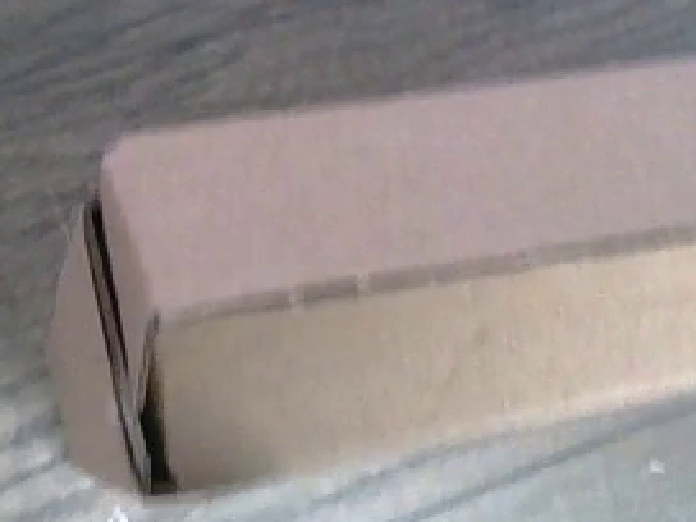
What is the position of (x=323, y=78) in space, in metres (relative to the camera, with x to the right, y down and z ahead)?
(-0.007, -0.046, 0.253)

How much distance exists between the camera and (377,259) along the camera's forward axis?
0.09m

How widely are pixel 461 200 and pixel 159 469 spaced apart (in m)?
0.04

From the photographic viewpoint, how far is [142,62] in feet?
0.78

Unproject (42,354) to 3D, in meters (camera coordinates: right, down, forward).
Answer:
(-0.069, 0.021, 0.220)

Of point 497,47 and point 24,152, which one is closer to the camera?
point 24,152

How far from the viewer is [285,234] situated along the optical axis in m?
0.09

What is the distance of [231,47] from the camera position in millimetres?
247

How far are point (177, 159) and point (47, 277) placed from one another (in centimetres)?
14.3

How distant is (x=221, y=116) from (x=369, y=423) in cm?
15.9

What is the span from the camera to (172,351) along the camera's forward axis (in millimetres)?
82

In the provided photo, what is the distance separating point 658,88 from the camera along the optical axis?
0.11 metres

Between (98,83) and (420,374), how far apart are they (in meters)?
0.17

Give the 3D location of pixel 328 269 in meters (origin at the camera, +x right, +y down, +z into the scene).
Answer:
(-0.002, 0.001, 0.084)

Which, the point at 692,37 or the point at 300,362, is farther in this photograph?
the point at 692,37

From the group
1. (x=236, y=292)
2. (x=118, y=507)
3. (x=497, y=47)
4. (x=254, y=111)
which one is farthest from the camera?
(x=497, y=47)

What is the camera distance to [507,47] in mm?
270

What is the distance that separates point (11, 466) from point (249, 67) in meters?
0.11

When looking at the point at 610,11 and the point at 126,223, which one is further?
the point at 610,11

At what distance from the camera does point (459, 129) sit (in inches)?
3.89

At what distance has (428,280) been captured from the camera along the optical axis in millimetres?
87

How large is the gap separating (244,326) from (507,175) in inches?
1.16

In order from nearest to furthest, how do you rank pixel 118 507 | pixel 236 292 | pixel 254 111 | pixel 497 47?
pixel 236 292 < pixel 118 507 < pixel 254 111 < pixel 497 47
